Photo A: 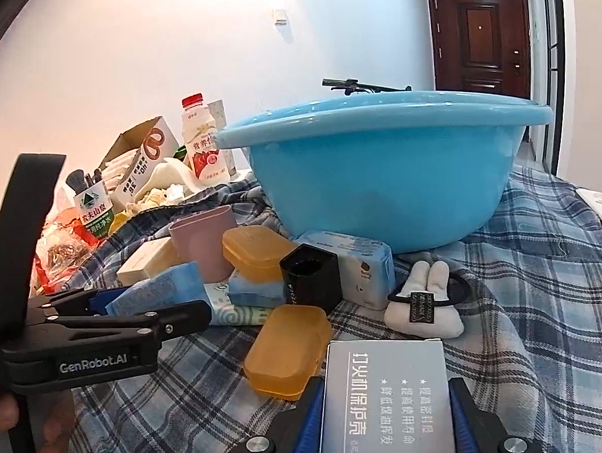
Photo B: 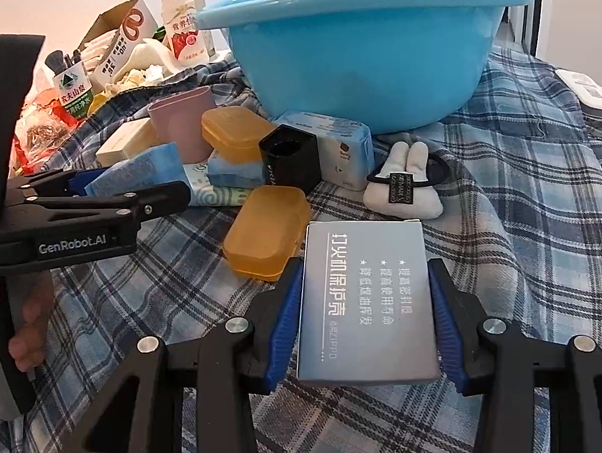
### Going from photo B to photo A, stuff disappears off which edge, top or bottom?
Bottom.

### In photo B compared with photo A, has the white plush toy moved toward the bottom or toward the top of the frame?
Toward the top.

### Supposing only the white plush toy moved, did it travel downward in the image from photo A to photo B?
No.

